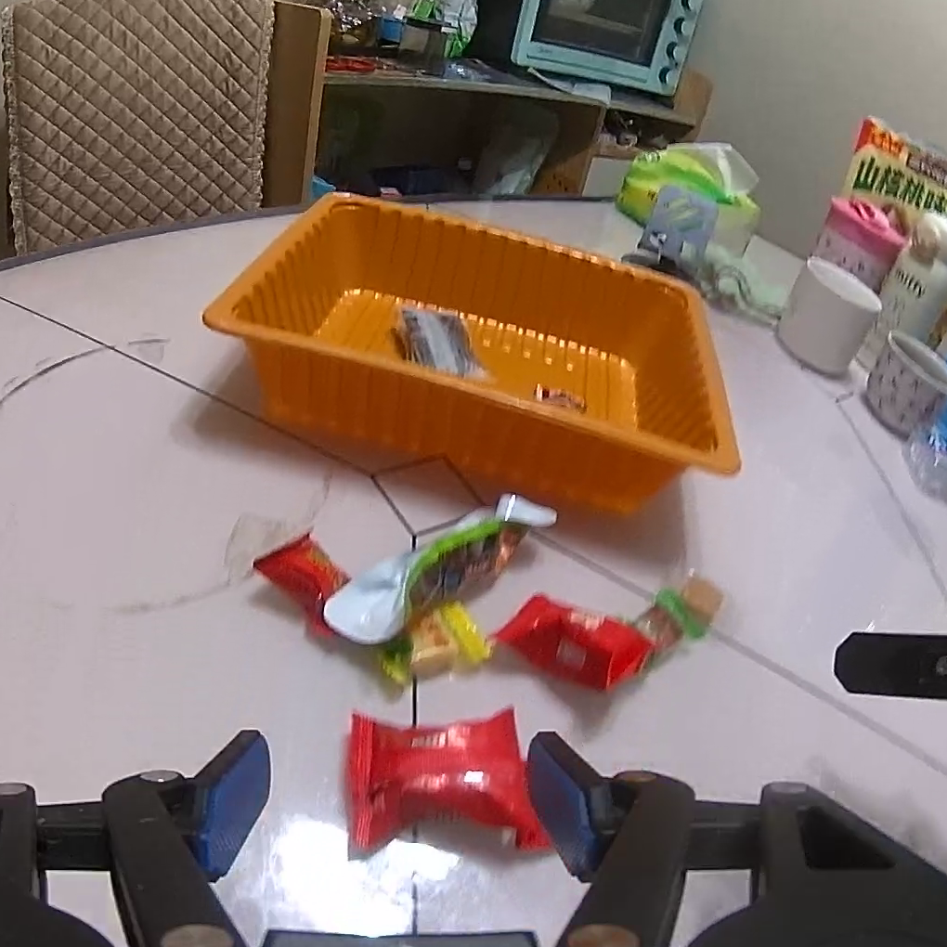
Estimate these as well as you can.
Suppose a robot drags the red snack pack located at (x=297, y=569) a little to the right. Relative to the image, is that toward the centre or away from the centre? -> toward the centre
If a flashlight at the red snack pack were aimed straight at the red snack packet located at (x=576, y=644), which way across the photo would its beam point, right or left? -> right
